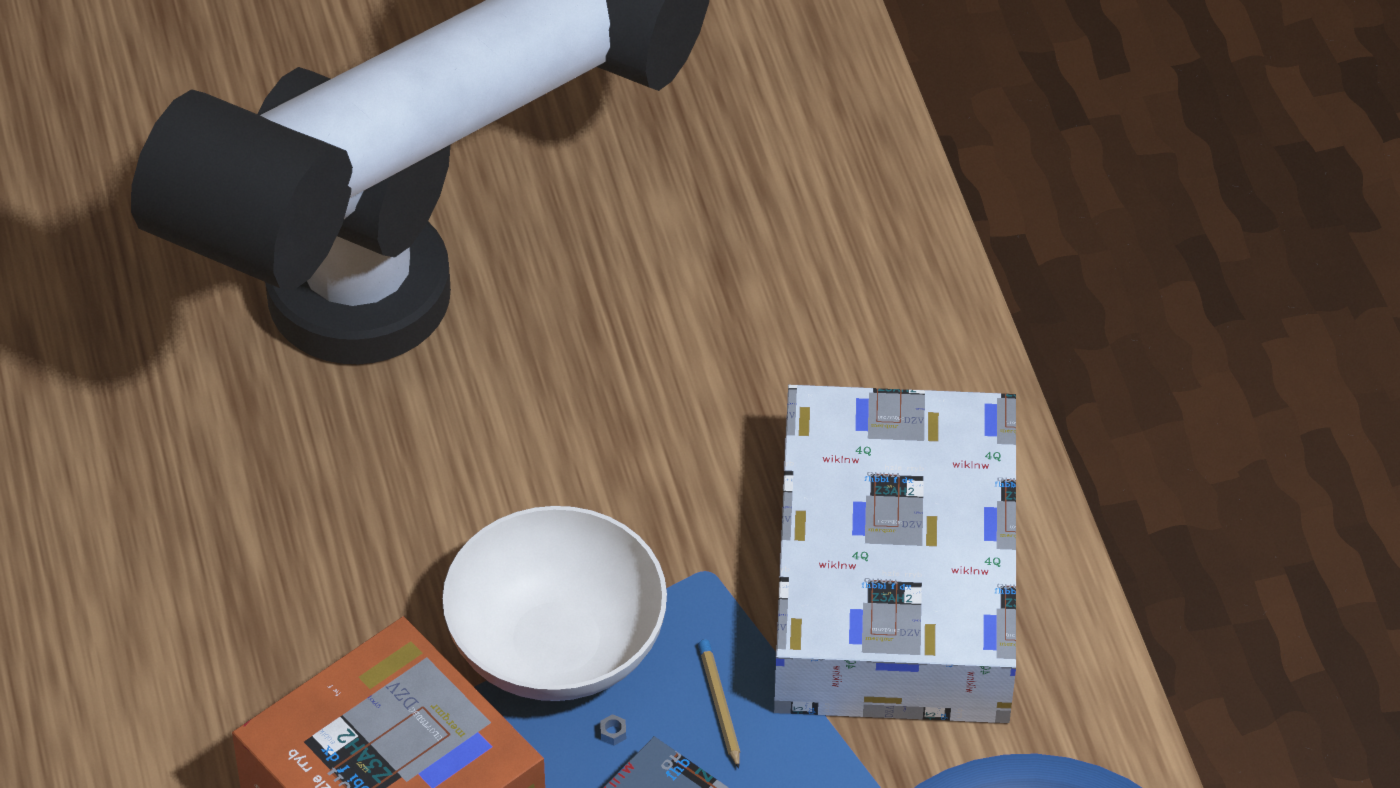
Looking at this photo, what's the depth of the bowl near (555, 602)?
(A) 9.9 m (B) 1.4 m (C) 2.6 m (D) 5.1 m
=> (C) 2.6 m
Estimate how far from the lens the spot at pixel (79, 621) is.
(A) 2.6 m (B) 1.4 m
=> (A) 2.6 m
I need to know: is the box near (898, 555) over 6 m from the camera?
(A) Yes (B) No
=> (B) No
